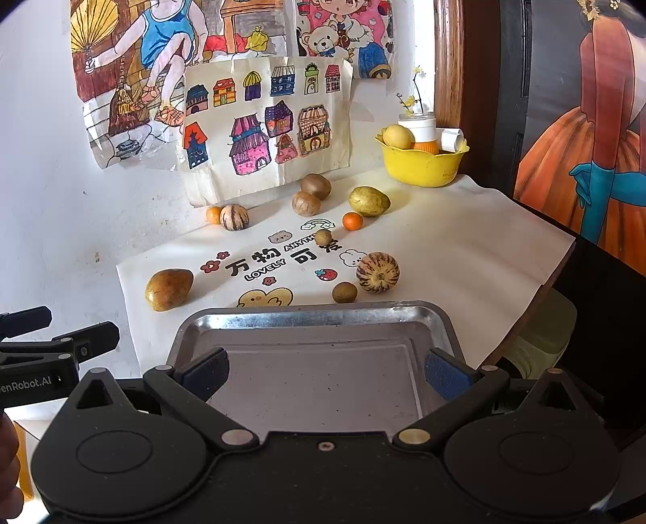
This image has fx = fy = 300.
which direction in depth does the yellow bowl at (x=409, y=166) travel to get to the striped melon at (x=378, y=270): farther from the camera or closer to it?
Closer.

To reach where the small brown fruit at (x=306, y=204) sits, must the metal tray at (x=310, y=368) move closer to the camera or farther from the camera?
Farther.

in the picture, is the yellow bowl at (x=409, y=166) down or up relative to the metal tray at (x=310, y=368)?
Up.

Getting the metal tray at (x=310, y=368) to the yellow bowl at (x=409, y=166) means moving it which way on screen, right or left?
Right.

